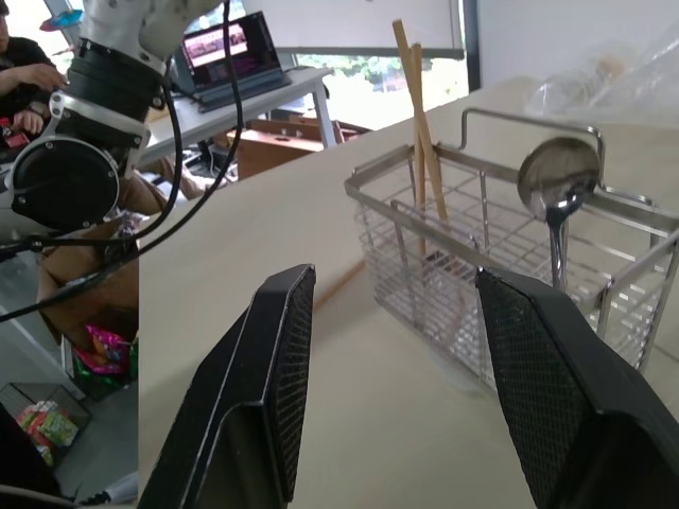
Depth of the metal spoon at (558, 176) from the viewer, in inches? 9
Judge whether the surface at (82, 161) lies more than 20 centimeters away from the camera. yes
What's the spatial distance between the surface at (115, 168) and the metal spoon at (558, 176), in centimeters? 30
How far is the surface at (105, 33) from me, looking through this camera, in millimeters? 282
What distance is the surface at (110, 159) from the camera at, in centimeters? 30
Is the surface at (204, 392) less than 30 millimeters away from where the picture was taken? no
